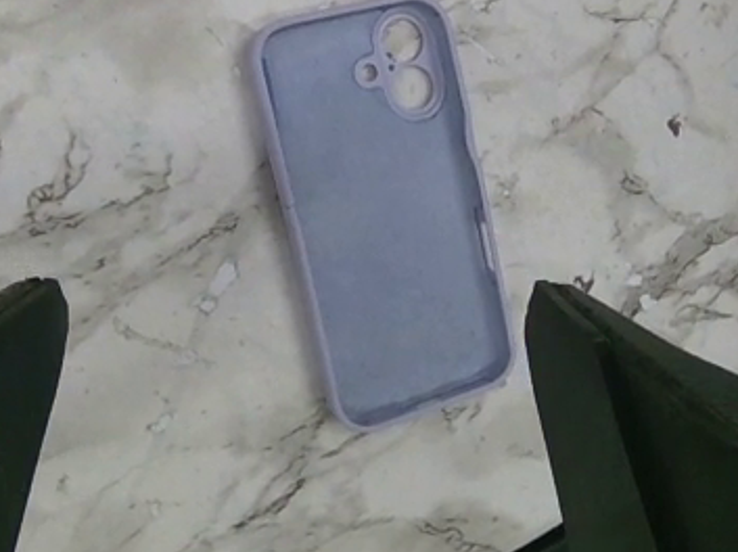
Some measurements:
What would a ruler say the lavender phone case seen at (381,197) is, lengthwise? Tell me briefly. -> My estimate is 15.4 cm.
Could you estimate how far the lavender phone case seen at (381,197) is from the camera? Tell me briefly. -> Somewhere near 30.5 cm.
